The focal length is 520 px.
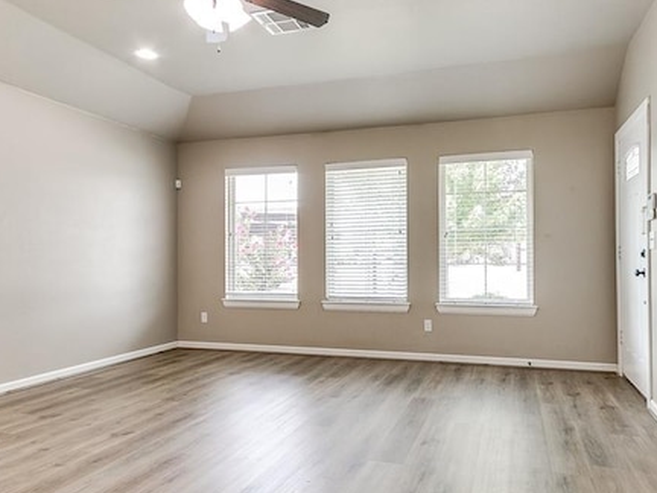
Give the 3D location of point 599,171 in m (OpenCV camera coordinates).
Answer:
(2.74, -0.76, 5.29)

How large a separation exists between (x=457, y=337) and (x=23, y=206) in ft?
14.7

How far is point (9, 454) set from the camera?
9.99 ft

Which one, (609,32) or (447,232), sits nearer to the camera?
(609,32)

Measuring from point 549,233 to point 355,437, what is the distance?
129 inches

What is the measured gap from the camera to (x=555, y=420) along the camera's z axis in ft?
12.0

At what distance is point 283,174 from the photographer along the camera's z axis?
21.2 feet

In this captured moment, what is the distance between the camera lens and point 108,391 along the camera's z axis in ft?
14.7

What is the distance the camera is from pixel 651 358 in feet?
12.8

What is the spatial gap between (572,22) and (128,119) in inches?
177

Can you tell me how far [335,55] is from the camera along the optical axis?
15.5 ft

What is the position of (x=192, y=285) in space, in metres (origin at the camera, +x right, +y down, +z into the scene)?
(-1.77, 0.50, 6.76)

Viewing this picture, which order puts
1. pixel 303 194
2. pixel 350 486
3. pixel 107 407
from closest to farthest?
pixel 350 486, pixel 107 407, pixel 303 194

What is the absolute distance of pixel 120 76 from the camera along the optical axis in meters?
5.09

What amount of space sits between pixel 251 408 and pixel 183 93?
3.69 m

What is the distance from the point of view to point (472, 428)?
351cm

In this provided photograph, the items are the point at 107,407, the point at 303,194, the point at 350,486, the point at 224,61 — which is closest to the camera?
the point at 350,486

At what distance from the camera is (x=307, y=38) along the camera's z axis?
14.3 ft

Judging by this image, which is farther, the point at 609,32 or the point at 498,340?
the point at 498,340

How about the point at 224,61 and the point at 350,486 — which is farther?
the point at 224,61

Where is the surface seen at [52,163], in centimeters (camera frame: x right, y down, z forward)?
(-264, -80, 495)

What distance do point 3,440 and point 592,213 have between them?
537cm

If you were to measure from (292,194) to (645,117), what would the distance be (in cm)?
378
